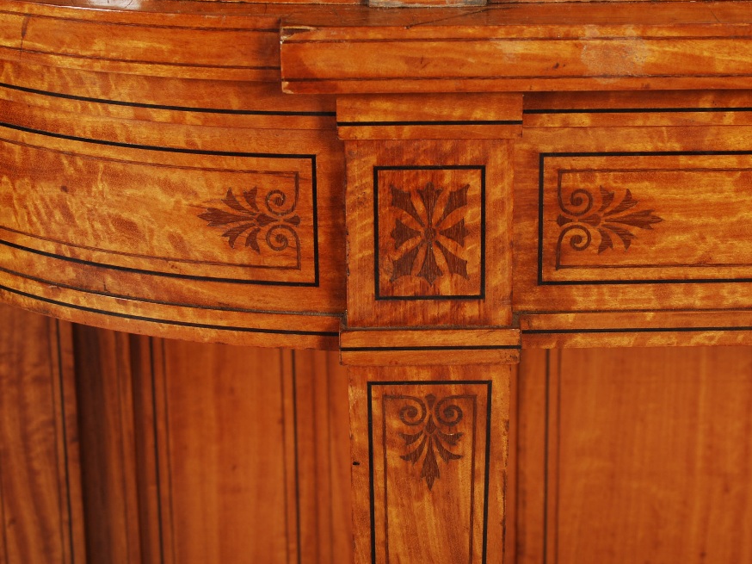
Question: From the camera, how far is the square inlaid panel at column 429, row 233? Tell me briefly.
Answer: I'd estimate 73.5 cm.

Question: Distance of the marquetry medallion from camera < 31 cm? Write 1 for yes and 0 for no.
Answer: 0

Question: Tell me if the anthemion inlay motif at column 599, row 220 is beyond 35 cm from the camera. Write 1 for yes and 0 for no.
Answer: 1

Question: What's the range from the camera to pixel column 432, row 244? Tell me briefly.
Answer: Roughly 73.6 cm from the viewpoint.

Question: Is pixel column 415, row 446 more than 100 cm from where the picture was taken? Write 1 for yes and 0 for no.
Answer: 0

